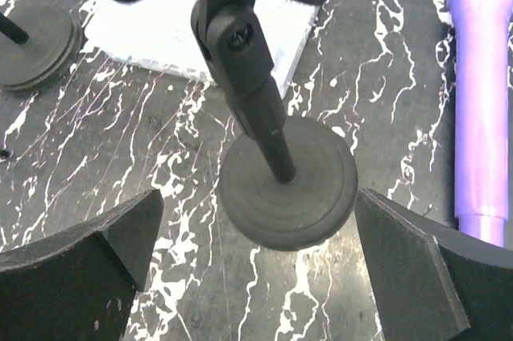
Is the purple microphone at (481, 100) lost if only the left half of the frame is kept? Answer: yes
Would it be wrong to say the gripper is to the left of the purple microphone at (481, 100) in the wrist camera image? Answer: no
